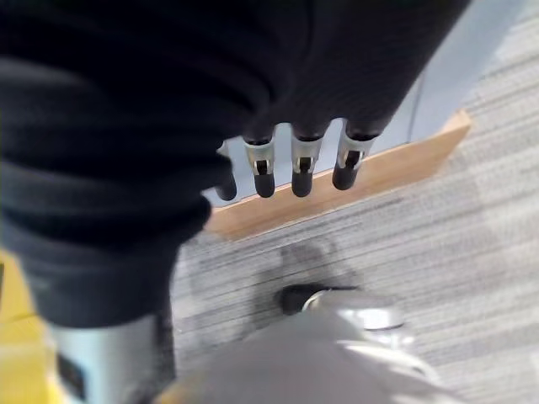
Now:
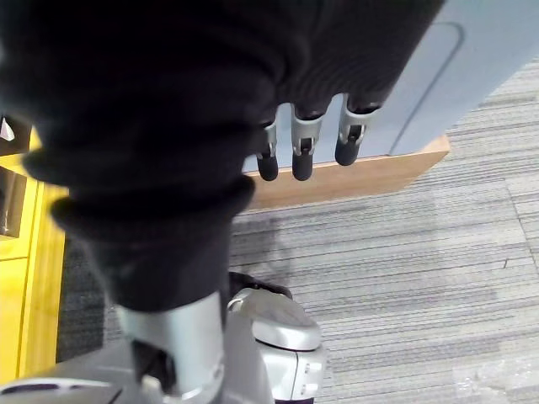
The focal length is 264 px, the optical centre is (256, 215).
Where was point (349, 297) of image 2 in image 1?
[401, 293]
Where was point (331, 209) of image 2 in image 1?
[364, 208]
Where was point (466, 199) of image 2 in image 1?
[510, 171]
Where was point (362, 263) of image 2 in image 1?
[409, 256]
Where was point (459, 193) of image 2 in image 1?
[500, 166]
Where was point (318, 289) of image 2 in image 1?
[366, 289]
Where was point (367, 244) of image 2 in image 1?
[410, 236]
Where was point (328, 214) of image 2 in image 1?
[363, 213]
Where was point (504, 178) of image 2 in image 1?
out of view
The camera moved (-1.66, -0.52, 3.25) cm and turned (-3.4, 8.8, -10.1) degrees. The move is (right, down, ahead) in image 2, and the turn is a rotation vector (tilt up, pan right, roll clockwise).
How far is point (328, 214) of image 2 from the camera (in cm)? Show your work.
Match in image 1: (363, 213)
Lens distortion: small
With the camera's turn undone = (363, 213) rotated by (3.4, -8.8, 10.1) degrees = (319, 212)
Shift in x = 319 - 328 = -9 px, too small to triangulate
Estimated depth ≈ 60.3 cm
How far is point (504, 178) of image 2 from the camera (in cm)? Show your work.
Match in image 1: out of view, so can't triangulate
Estimated depth ≈ 63.3 cm
